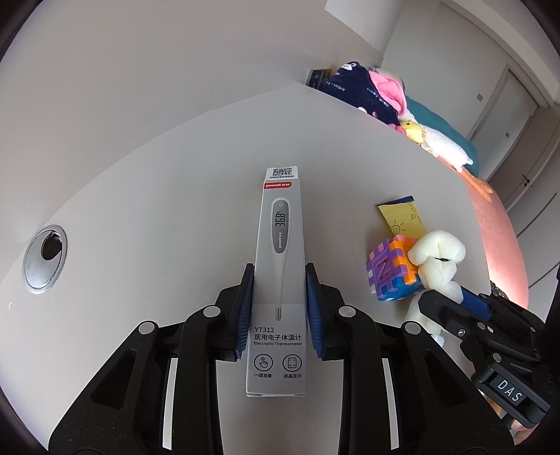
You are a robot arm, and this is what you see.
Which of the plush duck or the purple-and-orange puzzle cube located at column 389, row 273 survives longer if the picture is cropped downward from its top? The purple-and-orange puzzle cube.
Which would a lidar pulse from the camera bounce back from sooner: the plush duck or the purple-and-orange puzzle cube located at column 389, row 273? The purple-and-orange puzzle cube.
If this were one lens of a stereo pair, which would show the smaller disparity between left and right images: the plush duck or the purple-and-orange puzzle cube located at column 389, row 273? The plush duck.
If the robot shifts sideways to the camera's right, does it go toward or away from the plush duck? Toward.
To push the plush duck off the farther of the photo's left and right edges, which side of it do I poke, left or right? Right.
